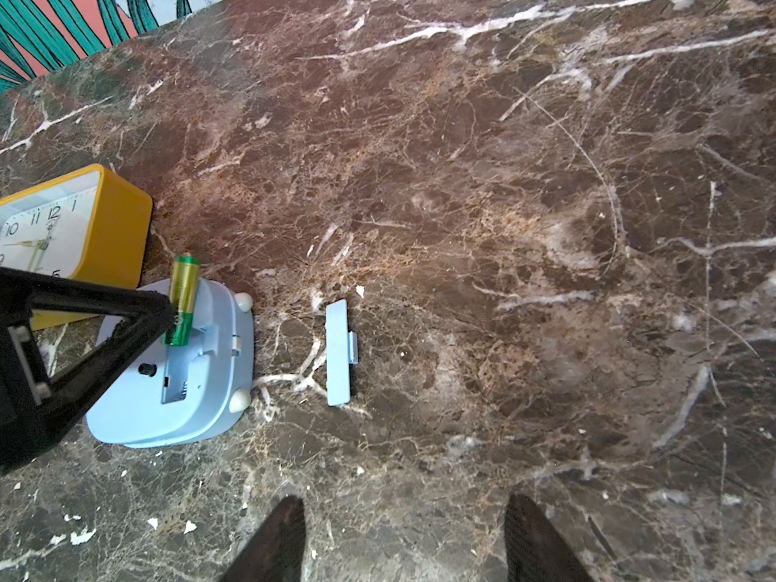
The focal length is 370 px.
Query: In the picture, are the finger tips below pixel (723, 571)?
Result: No.
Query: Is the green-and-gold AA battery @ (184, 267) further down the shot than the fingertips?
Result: No.
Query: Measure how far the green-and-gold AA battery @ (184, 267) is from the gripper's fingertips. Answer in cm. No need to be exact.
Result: ~17 cm.
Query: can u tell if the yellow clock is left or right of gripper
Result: Left.
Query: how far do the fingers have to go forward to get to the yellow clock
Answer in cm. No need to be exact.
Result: ~23 cm.
